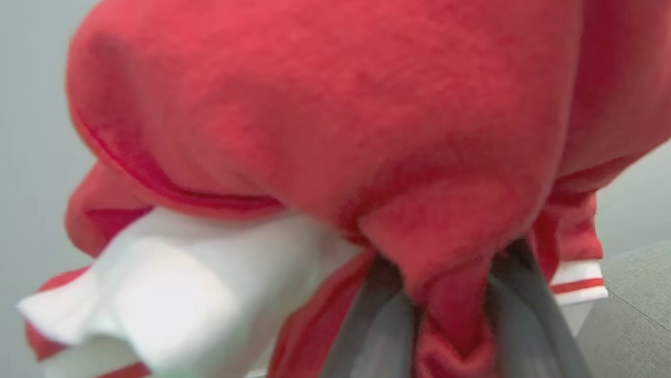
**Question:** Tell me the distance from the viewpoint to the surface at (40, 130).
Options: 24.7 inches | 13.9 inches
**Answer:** 24.7 inches

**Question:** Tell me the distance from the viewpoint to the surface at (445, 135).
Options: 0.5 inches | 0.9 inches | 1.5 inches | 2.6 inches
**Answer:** 2.6 inches

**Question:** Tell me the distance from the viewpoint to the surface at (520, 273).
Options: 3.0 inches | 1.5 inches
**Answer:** 3.0 inches

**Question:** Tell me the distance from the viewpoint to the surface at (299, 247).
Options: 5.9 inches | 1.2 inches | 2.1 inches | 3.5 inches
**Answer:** 3.5 inches

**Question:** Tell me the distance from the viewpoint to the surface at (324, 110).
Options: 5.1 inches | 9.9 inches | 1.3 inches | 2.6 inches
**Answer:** 2.6 inches

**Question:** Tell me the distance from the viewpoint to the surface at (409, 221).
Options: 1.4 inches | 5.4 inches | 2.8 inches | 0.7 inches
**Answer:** 2.8 inches

